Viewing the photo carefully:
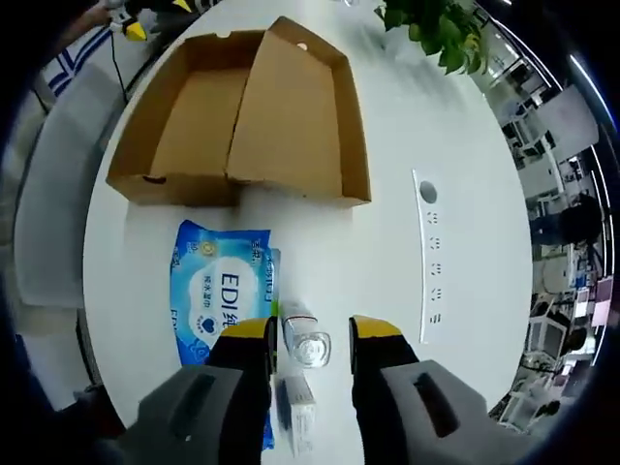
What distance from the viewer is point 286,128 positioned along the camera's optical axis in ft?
0.699

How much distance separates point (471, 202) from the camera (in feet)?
1.082

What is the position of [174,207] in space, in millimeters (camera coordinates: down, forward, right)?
(-28, 227, -180)

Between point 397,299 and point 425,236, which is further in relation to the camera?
point 425,236

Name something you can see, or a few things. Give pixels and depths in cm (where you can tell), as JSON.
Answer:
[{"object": "small clear bottle", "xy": [304, 341]}, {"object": "round white table", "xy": [387, 292], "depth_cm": 25.9}, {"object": "blue wipes pack", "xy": [221, 292], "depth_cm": 18.6}, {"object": "shoe box", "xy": [242, 116], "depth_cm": 17.4}]

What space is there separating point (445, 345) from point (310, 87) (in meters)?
0.484

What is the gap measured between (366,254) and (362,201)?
0.075 metres

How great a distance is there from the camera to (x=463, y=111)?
0.411 m

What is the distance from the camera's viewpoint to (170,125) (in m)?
0.242

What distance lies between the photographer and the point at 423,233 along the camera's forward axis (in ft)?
0.945

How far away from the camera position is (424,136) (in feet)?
1.099

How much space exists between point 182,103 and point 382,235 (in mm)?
396

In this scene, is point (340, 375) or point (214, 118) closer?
point (340, 375)

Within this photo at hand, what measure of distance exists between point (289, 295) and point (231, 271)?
3.11 inches

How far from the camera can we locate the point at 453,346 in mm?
264

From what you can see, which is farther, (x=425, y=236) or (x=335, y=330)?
(x=425, y=236)

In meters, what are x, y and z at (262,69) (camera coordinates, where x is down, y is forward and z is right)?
(-0.206, 0.198, -0.063)

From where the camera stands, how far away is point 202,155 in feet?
0.802
